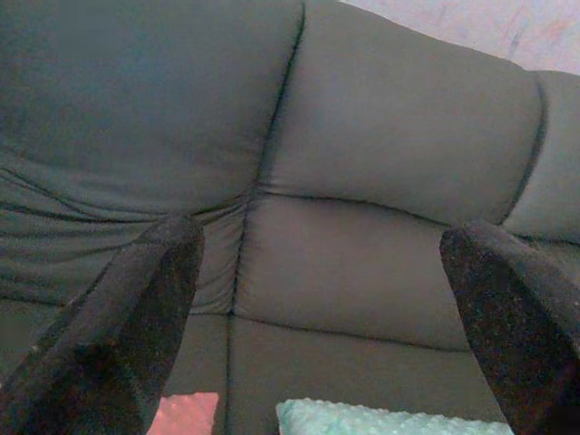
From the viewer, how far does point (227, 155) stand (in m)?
0.604

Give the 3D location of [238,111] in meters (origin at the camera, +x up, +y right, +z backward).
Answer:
(0.160, -0.081, -0.576)

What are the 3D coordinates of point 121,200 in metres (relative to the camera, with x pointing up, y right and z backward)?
(0.019, -0.259, -0.561)

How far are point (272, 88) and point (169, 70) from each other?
161 mm

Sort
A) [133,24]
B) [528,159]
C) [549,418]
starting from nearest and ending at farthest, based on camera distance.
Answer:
[549,418], [133,24], [528,159]

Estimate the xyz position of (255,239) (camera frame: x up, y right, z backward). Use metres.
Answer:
(-0.049, -0.064, -0.672)

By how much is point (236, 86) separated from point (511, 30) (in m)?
0.702

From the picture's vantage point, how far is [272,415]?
0.500 metres

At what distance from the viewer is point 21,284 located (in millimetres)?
531

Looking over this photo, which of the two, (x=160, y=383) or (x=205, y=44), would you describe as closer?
(x=160, y=383)

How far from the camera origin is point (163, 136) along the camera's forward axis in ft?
1.796

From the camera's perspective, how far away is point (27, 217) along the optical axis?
52.9 centimetres

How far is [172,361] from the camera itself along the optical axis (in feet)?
0.262

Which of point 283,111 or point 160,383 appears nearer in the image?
point 160,383

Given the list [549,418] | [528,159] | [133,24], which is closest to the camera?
[549,418]

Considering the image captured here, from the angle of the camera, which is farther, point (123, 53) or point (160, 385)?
point (123, 53)

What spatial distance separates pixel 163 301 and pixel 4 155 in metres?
0.592

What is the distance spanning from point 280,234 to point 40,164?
38.7cm

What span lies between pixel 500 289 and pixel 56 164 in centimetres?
59.9

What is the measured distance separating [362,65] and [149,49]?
331 millimetres

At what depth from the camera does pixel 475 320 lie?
0.276 feet

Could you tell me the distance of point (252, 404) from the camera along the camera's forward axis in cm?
50.7

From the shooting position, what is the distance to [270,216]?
0.676 m
